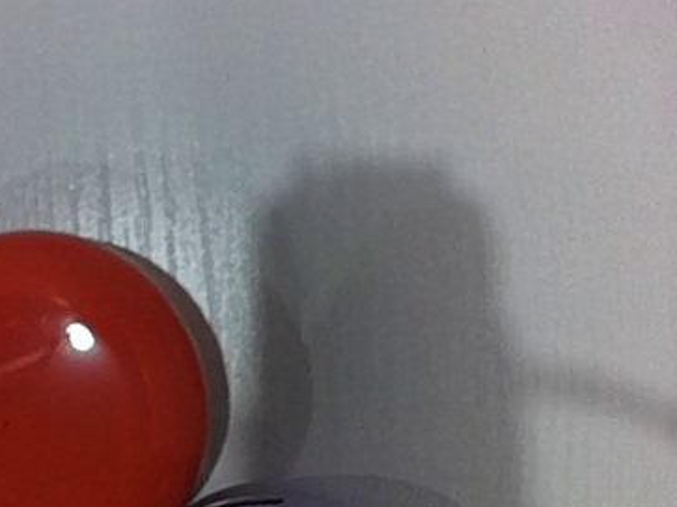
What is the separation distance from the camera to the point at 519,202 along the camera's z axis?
4.00 inches

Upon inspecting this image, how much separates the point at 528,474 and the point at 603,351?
0.02 meters

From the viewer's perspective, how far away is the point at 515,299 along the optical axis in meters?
0.10

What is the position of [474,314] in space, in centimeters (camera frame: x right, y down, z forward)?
(2.2, 0.9, 9.9)

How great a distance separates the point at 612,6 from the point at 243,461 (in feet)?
0.34

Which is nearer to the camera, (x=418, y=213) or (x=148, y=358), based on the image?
(x=148, y=358)

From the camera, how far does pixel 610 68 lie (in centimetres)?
10.6

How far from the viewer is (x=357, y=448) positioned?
95 mm

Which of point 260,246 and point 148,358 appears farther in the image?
point 260,246

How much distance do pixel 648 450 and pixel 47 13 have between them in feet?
0.42

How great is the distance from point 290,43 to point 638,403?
0.09 meters

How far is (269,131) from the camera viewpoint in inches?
3.79

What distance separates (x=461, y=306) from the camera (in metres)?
0.10

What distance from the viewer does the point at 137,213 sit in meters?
0.09

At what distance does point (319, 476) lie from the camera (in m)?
0.09

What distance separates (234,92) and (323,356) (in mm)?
43

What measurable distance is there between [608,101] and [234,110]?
0.07 m

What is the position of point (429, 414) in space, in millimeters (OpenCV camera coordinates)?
(15, 25, 97)

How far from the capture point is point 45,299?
0.07 metres

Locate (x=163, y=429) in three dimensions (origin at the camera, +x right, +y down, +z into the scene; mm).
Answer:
(-21, 21, 73)

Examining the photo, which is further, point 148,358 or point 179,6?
point 179,6
